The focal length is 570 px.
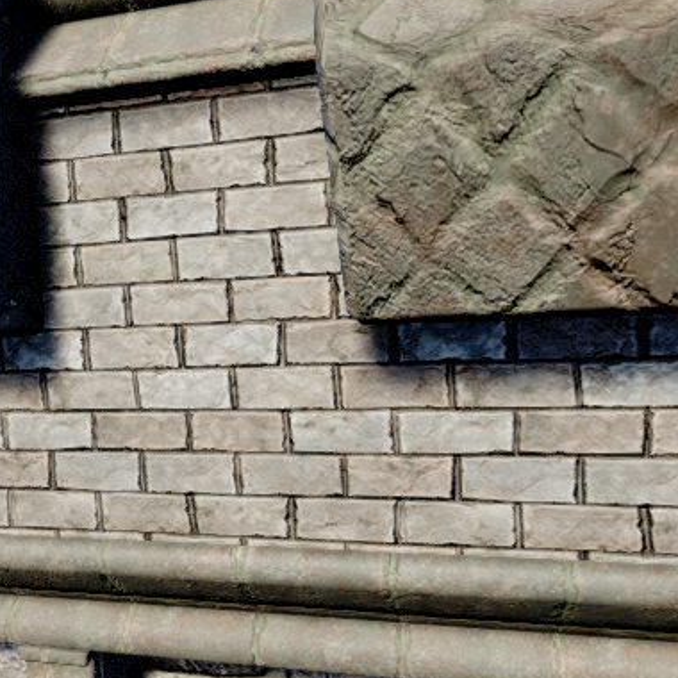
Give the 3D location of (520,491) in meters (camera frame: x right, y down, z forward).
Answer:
(0.57, 0.48, 1.80)

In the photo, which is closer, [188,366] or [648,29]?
[648,29]

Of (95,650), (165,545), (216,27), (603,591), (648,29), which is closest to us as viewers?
(648,29)

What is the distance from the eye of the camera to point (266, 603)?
2091 mm

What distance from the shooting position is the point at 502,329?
1.77m

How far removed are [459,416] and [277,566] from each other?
31.3 inches

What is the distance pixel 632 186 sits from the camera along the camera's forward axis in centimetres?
132

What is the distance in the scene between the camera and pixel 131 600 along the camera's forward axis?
88.9 inches

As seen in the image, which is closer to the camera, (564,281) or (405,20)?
(405,20)

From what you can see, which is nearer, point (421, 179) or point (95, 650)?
point (421, 179)

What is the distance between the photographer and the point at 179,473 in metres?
2.03

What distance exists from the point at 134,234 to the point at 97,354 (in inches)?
17.9

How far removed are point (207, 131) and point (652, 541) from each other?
1.92 metres

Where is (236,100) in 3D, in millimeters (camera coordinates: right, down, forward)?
(-339, -786, 1901)

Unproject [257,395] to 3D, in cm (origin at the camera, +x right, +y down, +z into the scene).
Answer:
(-28, 19, 195)

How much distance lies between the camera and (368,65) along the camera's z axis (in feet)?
4.30

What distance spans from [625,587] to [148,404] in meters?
1.65

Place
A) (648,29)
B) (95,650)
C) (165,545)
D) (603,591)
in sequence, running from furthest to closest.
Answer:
1. (95,650)
2. (165,545)
3. (603,591)
4. (648,29)

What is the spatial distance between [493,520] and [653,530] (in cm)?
47

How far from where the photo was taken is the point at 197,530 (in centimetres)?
203

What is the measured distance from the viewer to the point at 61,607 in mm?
2312

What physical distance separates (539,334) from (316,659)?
1.39m

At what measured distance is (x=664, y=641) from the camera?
6.14 ft
